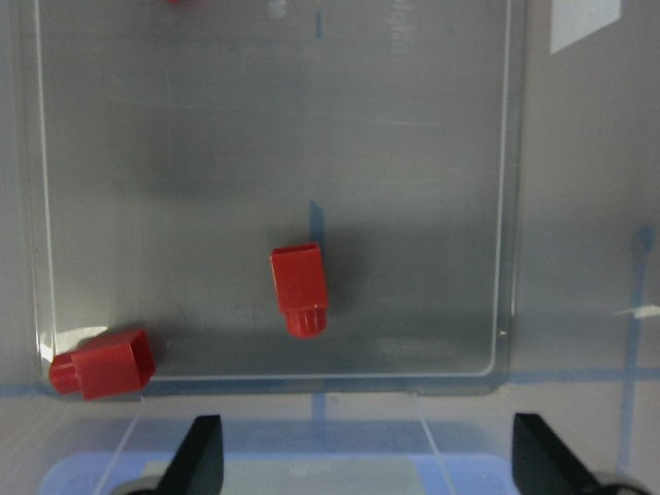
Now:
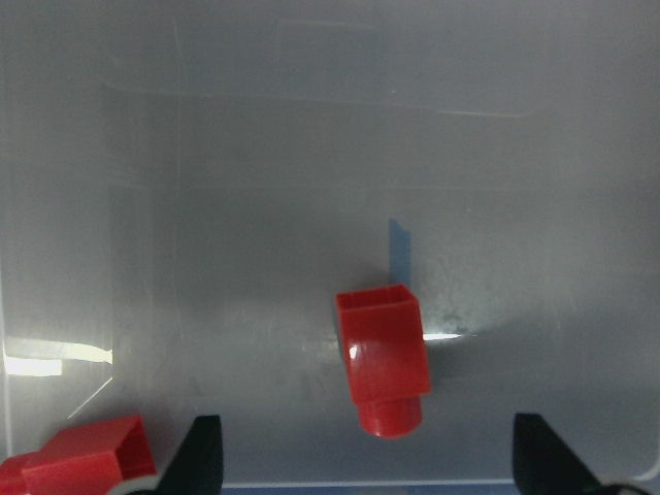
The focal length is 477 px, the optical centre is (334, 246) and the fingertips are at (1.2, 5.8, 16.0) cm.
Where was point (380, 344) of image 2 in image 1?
[296, 276]
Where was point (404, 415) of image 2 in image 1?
[315, 322]
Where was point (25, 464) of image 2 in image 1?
[72, 353]
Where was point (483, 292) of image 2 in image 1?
[371, 249]
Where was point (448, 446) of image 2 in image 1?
[349, 349]
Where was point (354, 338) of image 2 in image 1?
[280, 272]
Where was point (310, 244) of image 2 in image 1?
[256, 217]
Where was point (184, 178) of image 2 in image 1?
[171, 172]
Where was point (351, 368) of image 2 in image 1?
[278, 291]
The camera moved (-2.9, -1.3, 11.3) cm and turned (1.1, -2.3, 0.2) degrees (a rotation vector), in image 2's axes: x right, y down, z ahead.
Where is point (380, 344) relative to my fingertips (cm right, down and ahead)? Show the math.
In image 1: (296, 276)
Lens distortion: small
Corrected for the turn = (296, 276) rotated by (-1.1, 2.3, -0.2) degrees = (315, 285)
Parallax in x = 315 - 380 = -65 px
Pixels from centre = 315 - 334 = -19 px
Depth = (focal length * move right - pixels from centre * move ahead) / parallax = (477 * (-2.9) - (-19) * 11.3) / (-65) = (-1383.3 - (-214.7)) / (-65) = -1168.6 / (-65) = 18.0 cm
Right of the camera = (x - centre x) * depth / focal length = (380 - 334) * 18.0 / 477 = 1.7 cm
Down from the camera = (y - centre y) * depth / focal length = (344 - 246) * 18.0 / 477 = 3.7 cm
From the fingertips = (right, down, depth) - fingertips = (1.7, 3.7, 18.0) - (1.2, 5.8, 16.0) = (0.5, -2.1, 2.0) cm
Is that point where the fingertips would close? no
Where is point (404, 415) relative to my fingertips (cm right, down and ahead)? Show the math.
In image 1: (315, 322)
Lens distortion: small
Corrected for the turn = (315, 322) rotated by (-1.1, 2.3, -0.2) degrees = (334, 331)
Parallax in y = 331 - 415 = -84 px
Pixels from centre = 331 - 246 = 85 px
Depth = (focal length * move down - pixels from centre * move ahead) / parallax = (477 * (-1.3) - 85 * 11.3) / (-84) = (-620.1 - 960.5) / (-84) = -1580.6 / (-84) = 18.8 cm
Right of the camera = (x - centre x) * depth / focal length = (404 - 334) * 18.8 / 477 = 2.8 cm
Down from the camera = (y - centre y) * depth / focal length = (415 - 246) * 18.8 / 477 = 6.7 cm
From the fingertips = (right, down, depth) - fingertips = (2.8, 6.7, 18.8) - (1.2, 5.8, 16.0) = (1.6, 0.9, 2.8) cm
Is that point where the fingertips would close? no
